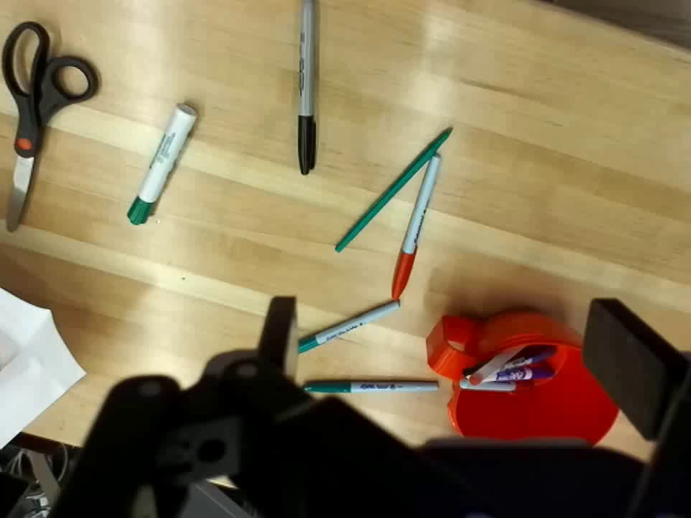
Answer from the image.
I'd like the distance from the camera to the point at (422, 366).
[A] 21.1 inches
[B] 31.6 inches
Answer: A
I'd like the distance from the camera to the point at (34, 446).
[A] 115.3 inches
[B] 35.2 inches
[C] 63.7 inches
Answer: C
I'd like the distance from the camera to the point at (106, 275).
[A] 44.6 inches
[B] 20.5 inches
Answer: B
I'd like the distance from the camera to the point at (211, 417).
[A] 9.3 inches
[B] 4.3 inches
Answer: B
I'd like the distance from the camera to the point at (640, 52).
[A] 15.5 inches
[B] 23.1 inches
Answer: A
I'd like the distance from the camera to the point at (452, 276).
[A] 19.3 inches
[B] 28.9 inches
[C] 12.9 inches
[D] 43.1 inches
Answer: A
